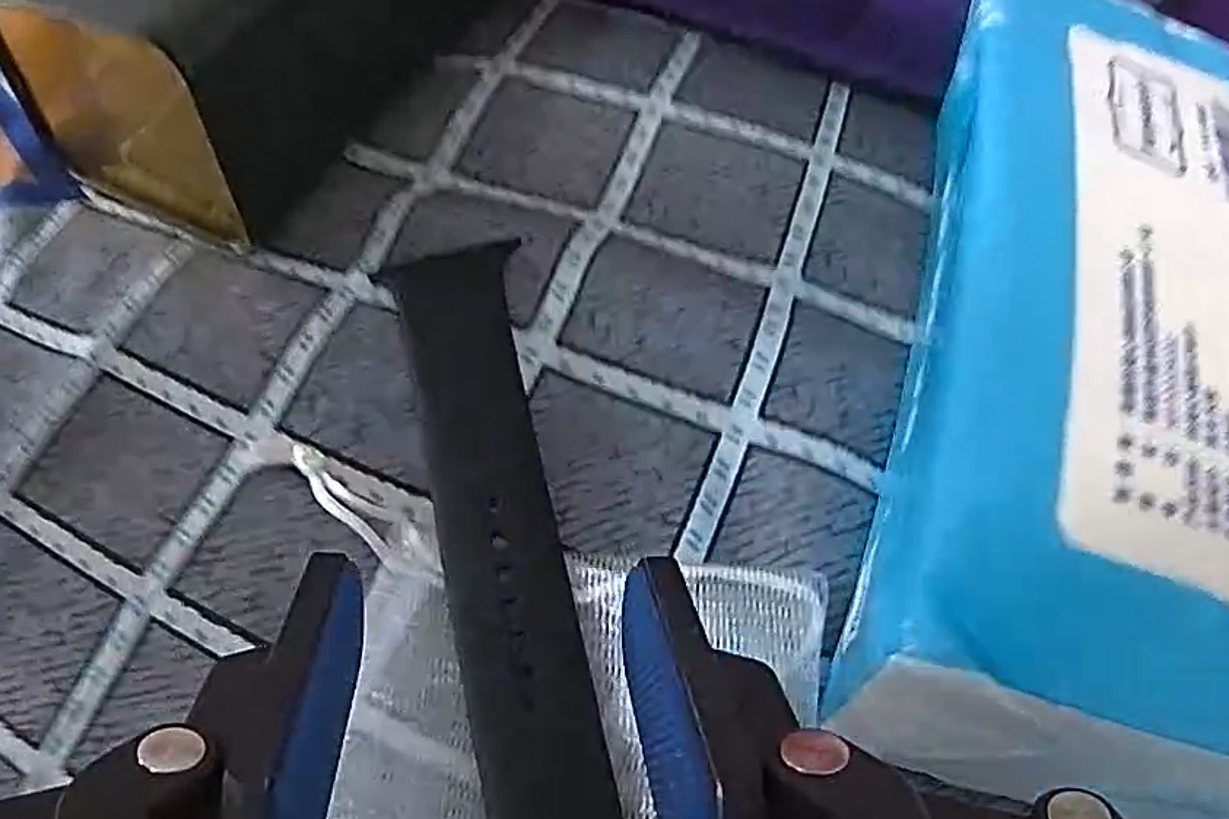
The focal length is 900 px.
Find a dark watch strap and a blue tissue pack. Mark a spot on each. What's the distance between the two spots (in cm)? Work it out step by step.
Dark watch strap: pixel (491, 469), depth ≈ 16.3 cm
Blue tissue pack: pixel (1133, 381), depth ≈ 10.2 cm
Difference in the image plane ≈ 9.1 cm
Depth difference = 16.3 − 10.2 = 6.1 cm
Straight-line distance = √(difference in the image plane² + depth difference²) = √(9.1² + 6.1²) = 11.0 cm
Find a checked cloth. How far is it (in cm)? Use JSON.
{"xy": [126, 469], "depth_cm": 16.9}
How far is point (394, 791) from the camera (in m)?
0.133
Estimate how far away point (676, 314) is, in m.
0.181
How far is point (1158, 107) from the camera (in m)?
0.131
